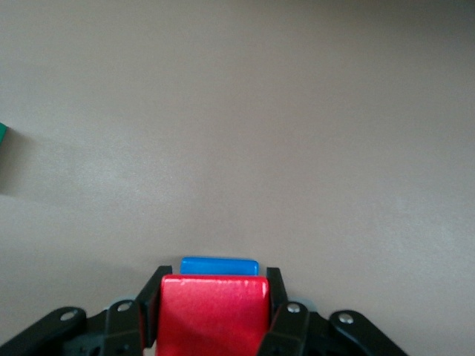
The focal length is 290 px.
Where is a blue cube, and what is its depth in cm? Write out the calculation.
Pixel: (220, 265)
Edge pixels: (180, 265), (259, 266)
Apparent size = sqrt((259 - 180)^2 + (266 - 265)^2) = 79 px
Physical size ≈ 5.0 cm
Depth = focal length * physical size / apparent size = 290 * 5.0 / 79 = 18.4 cm
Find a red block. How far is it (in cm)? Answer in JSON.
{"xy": [215, 312], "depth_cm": 13.0}
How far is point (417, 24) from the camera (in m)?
0.28
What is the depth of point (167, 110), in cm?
25.3
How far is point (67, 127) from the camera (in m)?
0.24
